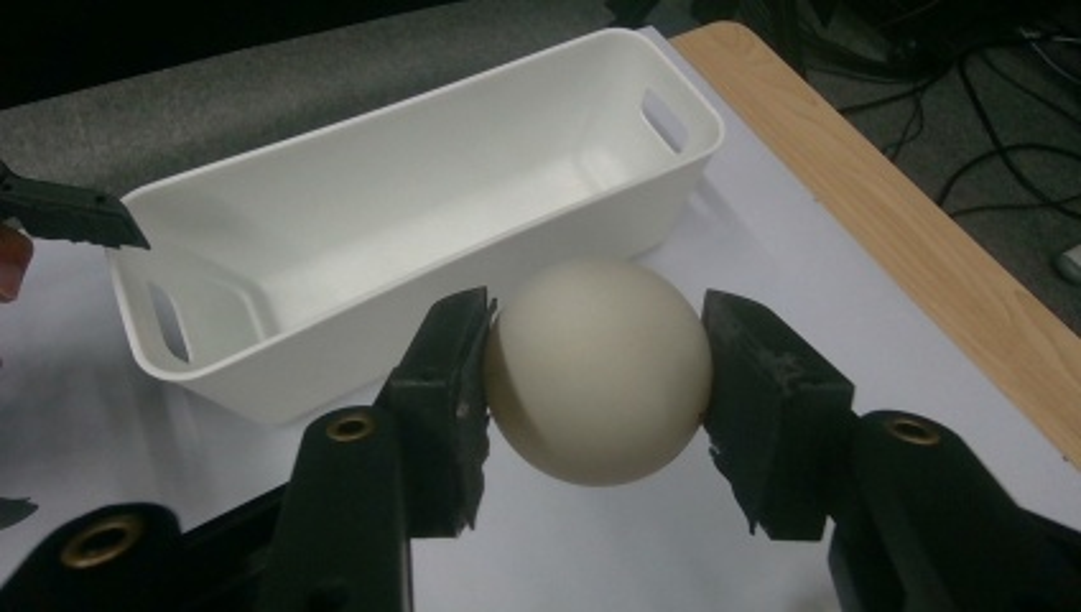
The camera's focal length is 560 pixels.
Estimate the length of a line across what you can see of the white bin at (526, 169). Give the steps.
Actual span ~ 27.5 cm
Edge pixels: (129, 332), (723, 130)
Span in pixels = sqrt((723 - 129)**2 + (332 - 130)**2) = 627 px
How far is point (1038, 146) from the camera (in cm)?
132.4
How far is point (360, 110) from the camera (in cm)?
132.8
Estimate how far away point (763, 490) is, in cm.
7.4
